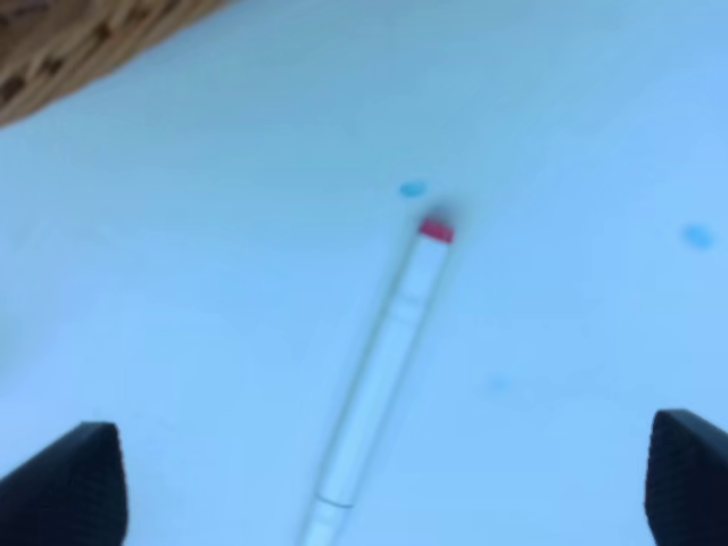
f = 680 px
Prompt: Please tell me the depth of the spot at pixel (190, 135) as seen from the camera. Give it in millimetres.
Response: 256 mm

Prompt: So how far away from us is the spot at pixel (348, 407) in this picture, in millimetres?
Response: 276 mm

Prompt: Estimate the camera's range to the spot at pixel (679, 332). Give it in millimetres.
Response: 269 mm

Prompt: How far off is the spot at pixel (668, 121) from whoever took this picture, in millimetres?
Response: 253 mm

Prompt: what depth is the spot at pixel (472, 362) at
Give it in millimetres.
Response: 273 mm

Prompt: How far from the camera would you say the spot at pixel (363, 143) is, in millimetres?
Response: 257 mm

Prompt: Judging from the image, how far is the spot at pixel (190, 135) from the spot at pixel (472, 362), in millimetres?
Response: 139 mm

